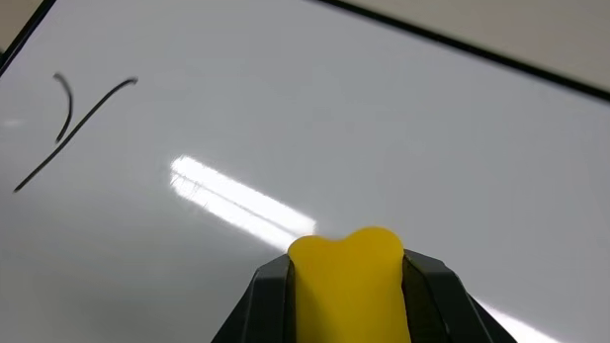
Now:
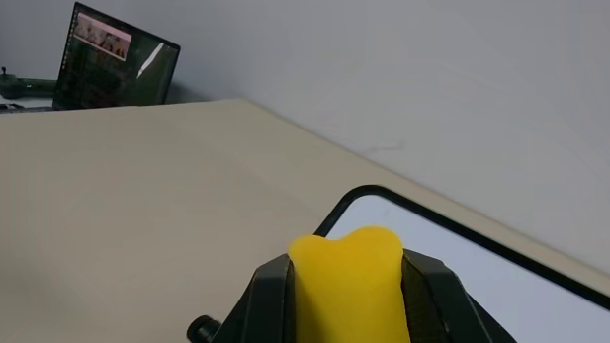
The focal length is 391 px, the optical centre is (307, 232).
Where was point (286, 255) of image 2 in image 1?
on the gripper
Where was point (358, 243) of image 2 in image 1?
moved
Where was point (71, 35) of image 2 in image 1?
out of view
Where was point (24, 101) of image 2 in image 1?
out of view
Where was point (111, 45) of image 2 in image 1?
out of view
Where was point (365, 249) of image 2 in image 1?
moved
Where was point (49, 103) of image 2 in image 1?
out of view
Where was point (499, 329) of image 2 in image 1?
on the gripper
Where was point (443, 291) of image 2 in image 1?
on the gripper
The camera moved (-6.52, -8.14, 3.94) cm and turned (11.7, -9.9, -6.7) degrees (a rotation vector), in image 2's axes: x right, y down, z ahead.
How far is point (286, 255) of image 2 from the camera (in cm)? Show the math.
Match in image 1: it moves with the camera, so can't triangulate
Estimated depth ≈ 9.8 cm
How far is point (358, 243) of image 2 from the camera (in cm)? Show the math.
Match in image 1: it moved, so can't triangulate
Estimated depth ≈ 9.8 cm
